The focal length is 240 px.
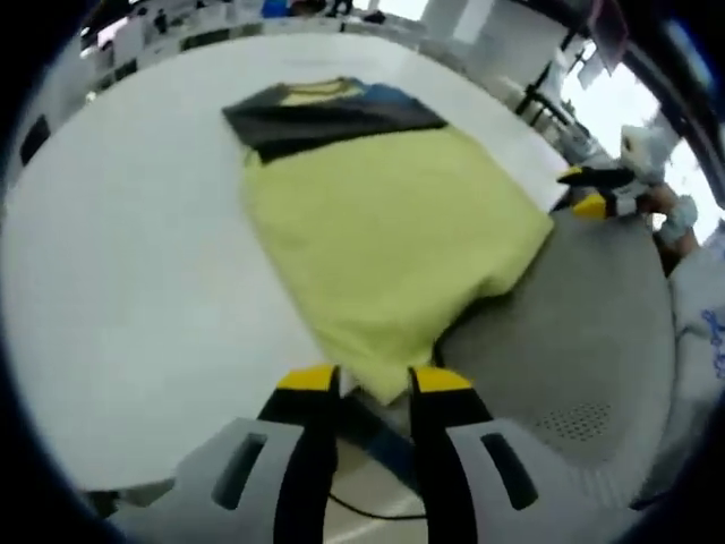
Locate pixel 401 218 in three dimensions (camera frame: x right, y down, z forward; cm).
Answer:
(2.6, -4.3, 21.3)

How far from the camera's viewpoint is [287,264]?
163mm

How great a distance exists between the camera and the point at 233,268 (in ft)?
0.506

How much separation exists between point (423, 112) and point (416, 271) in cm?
30.4

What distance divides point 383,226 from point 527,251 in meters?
0.184

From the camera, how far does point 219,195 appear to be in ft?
0.585

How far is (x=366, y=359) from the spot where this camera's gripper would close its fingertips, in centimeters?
2.2

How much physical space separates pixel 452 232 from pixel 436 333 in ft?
0.340

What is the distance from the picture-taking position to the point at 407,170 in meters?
0.253

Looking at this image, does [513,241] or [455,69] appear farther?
[455,69]

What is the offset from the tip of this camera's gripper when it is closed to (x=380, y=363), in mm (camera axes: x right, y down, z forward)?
(8, 12, 21)

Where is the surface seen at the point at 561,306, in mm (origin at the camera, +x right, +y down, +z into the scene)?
(231, 50, 225)

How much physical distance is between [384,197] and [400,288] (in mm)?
92

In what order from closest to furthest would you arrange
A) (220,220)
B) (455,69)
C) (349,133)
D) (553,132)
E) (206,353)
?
(206,353), (220,220), (349,133), (553,132), (455,69)

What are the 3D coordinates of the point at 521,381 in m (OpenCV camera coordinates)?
(0.132, 0.103, 0.166)

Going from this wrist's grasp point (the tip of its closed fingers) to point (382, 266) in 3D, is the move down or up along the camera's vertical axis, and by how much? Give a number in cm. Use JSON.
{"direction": "up", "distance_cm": 5.0}

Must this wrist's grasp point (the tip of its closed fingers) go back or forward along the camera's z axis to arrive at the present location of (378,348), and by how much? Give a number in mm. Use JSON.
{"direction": "forward", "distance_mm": 26}

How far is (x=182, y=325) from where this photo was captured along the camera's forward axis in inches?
4.86

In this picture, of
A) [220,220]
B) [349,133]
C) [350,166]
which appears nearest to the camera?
[220,220]

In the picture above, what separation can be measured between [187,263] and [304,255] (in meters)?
0.095

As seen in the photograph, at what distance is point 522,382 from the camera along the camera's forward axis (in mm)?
165

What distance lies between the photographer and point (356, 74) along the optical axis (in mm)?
405

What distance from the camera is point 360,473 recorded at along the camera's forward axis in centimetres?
10.8

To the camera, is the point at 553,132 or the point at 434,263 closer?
the point at 434,263

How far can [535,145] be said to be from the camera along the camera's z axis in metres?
0.512

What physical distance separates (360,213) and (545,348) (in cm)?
22.8

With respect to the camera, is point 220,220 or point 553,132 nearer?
point 220,220
